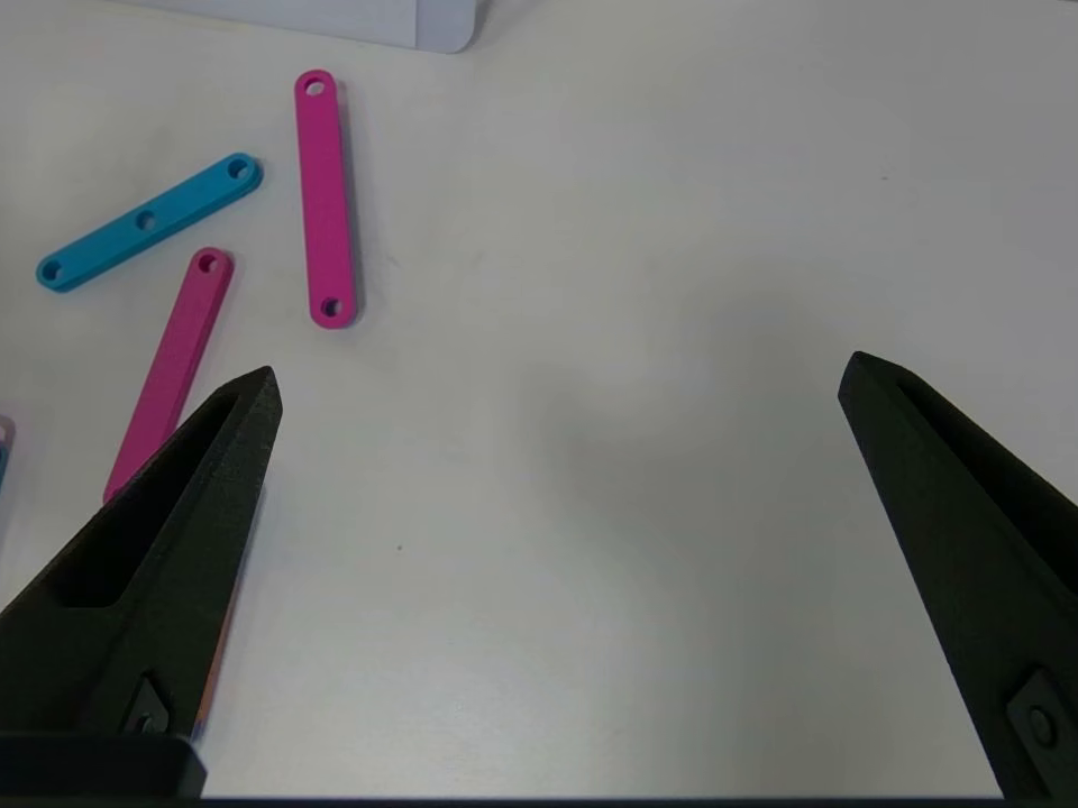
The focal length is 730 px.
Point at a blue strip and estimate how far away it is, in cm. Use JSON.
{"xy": [227, 181], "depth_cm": 34.4}
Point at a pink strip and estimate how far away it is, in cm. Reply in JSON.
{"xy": [208, 276], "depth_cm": 33.5}
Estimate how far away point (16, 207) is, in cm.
36.5
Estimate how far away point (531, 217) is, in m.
0.333
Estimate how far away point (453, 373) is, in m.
0.321
